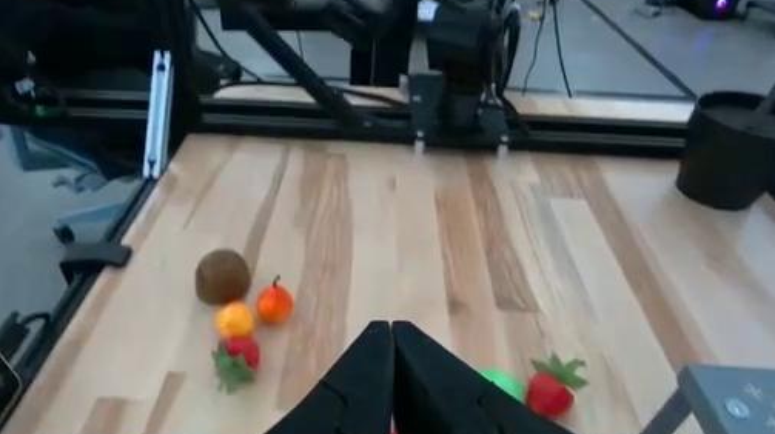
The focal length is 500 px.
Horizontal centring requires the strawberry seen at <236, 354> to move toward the right.
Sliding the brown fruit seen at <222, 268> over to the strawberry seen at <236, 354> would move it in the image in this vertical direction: down.
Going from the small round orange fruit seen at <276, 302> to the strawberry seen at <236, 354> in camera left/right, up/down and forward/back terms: 1 inch left, 1 inch down and 2 inches back.
